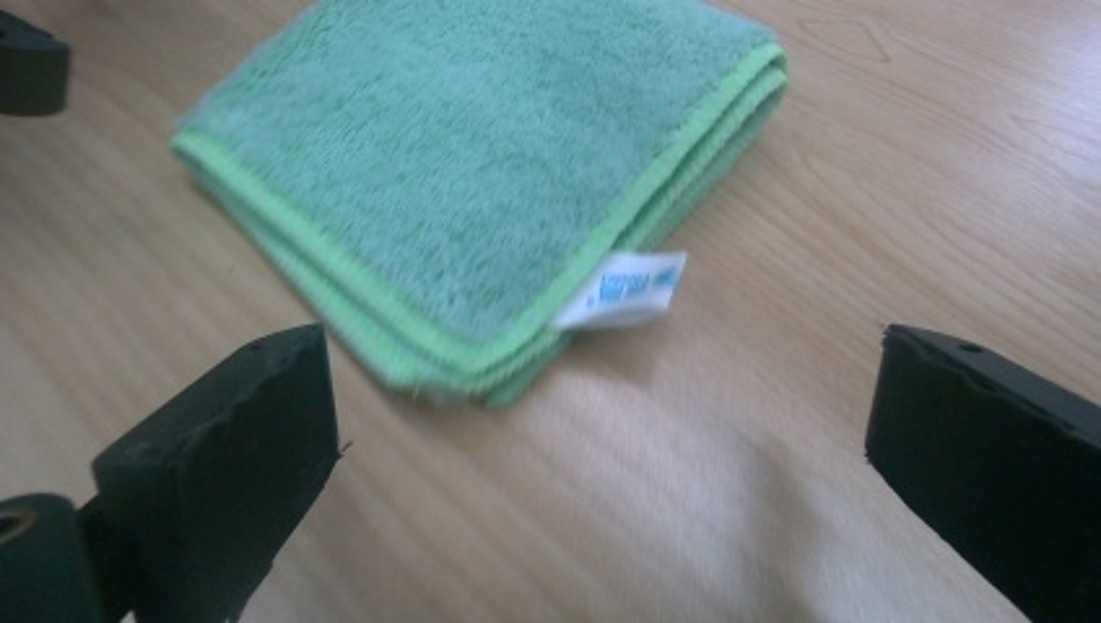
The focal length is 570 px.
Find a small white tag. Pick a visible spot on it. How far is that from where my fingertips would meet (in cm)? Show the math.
Where the fingertips would meet: pixel (594, 344), depth ≈ 11.2 cm
Small white tag: pixel (624, 294), depth ≈ 12.9 cm
Forward = object depth − fingertip depth = 12.9 − 11.2 = 1.7 cm
Right of the fingertips ≈ 0.8 cm
Down from the fingertips ≈ -1.0 cm
Total distance = √(forward² + right² + down²) = √(1.7² + 0.8² + (-1.0)²) = 2.1 cm
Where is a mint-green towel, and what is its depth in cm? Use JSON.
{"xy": [442, 146], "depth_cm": 15.3}
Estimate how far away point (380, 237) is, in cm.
14.2
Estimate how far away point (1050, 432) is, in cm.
6.2
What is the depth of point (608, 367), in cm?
13.4
